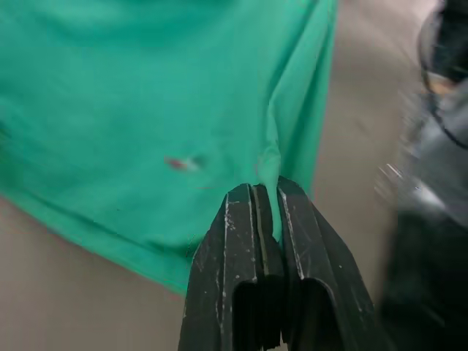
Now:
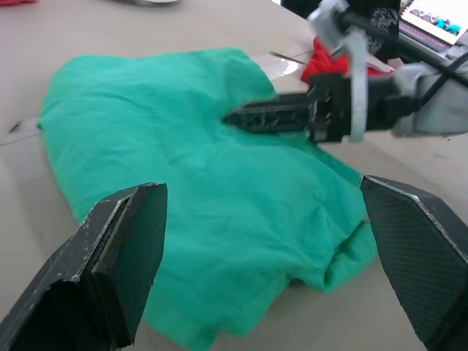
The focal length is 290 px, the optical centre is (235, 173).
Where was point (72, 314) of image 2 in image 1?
on the gripper
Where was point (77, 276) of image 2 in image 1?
on the gripper
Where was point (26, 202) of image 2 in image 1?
out of view
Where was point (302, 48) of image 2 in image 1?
out of view
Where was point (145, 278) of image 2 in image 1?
on the gripper
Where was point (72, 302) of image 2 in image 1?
on the gripper
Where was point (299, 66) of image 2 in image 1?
out of view
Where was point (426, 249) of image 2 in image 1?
on the gripper
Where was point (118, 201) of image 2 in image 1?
on the gripper
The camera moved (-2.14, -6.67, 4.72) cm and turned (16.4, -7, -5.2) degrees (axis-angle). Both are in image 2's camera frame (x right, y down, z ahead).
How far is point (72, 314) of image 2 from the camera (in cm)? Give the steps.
In image 1: it moves with the camera, so can't triangulate
Depth ≈ 5.6 cm
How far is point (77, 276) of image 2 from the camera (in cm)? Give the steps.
In image 1: it moves with the camera, so can't triangulate
Depth ≈ 5.4 cm
